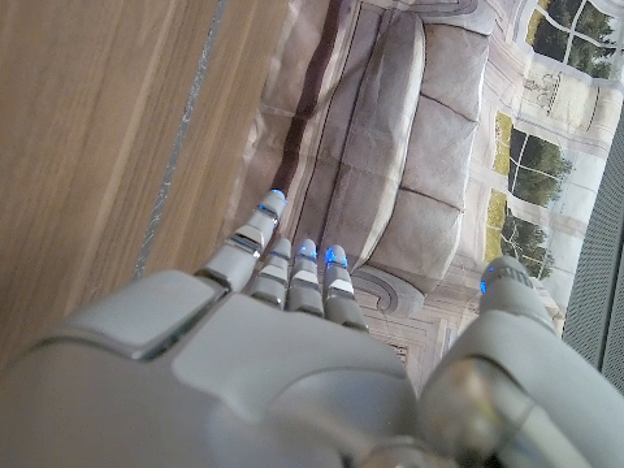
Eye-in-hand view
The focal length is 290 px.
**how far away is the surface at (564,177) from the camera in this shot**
25.8 inches.

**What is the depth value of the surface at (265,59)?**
22.1 inches.

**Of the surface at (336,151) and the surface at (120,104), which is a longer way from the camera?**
The surface at (336,151).

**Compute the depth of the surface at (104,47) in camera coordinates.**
7.8 inches.

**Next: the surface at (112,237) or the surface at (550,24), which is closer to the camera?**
The surface at (112,237).

